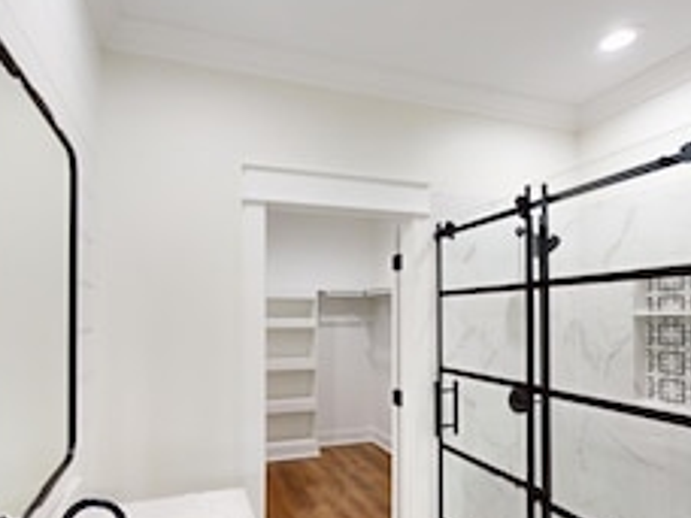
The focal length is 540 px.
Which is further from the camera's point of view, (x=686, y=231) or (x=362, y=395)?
(x=362, y=395)

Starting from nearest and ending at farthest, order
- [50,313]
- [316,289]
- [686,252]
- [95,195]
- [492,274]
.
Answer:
1. [50,313]
2. [686,252]
3. [95,195]
4. [492,274]
5. [316,289]

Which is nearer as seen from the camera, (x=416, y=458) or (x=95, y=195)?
(x=95, y=195)

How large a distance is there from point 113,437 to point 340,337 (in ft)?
11.6

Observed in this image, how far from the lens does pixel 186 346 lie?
81.3 inches

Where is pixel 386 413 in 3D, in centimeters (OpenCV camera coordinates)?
(35, 161, 531)

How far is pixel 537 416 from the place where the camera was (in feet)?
6.64

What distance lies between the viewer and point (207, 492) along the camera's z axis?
1938 mm

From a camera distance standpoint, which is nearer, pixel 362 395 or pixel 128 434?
pixel 128 434

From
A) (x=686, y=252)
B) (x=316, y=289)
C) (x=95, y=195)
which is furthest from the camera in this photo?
(x=316, y=289)

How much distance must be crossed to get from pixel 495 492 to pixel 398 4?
76.0 inches

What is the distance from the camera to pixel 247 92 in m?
2.27

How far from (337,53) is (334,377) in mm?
3636

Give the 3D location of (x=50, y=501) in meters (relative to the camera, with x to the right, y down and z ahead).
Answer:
(-0.77, 0.63, 1.26)

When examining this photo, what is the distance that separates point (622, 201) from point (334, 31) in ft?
3.98

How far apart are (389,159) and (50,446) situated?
70.9 inches

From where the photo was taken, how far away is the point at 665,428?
157cm

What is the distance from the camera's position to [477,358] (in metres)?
2.35

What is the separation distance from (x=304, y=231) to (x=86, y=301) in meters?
3.06

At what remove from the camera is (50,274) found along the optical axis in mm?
1212

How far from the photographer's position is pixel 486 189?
8.85ft

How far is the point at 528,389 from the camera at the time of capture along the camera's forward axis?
2067mm

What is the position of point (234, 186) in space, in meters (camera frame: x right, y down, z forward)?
(-0.48, -0.27, 2.20)
